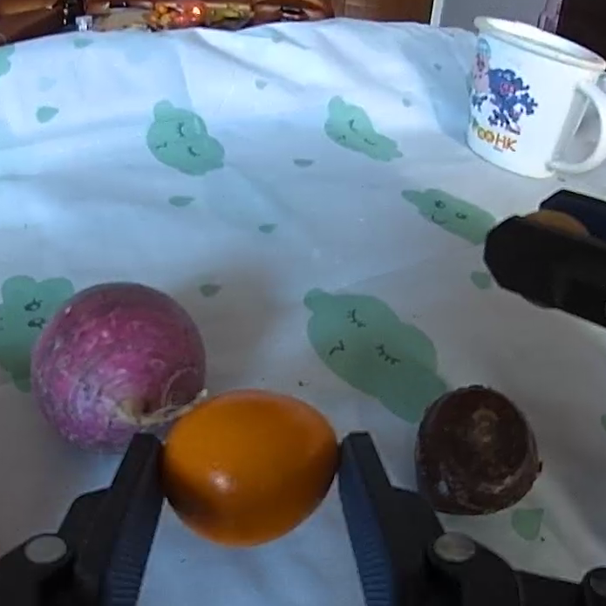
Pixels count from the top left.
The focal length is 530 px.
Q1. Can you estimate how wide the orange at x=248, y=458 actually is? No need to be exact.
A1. 0.04 m

